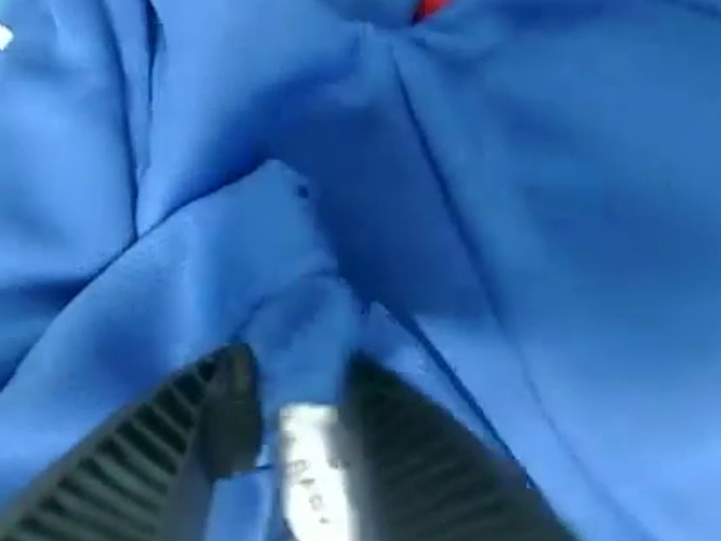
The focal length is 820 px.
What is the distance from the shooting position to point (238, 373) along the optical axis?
12.2 centimetres

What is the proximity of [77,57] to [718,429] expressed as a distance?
125 millimetres

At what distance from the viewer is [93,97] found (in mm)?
150

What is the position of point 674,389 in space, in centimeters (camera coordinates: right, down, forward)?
(4.6, 1.7, 12.6)

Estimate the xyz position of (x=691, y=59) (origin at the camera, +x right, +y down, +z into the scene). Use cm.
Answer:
(4.7, -3.0, 11.9)

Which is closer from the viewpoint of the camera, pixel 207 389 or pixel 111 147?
pixel 207 389

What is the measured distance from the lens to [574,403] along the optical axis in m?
0.130

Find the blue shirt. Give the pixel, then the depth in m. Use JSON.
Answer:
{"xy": [600, 155], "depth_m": 0.125}

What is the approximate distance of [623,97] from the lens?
12.3 centimetres

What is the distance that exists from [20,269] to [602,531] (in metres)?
0.111

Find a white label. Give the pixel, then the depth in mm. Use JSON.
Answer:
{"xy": [306, 451], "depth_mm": 111}

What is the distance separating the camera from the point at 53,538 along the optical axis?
0.087m

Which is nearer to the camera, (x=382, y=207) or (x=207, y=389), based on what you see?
(x=207, y=389)

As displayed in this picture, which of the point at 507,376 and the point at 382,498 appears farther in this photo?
the point at 507,376

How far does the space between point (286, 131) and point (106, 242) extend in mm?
40

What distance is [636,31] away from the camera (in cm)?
12.2

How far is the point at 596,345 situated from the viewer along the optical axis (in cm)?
12.7

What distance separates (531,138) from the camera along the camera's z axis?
0.129m

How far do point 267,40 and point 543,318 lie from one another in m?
0.063
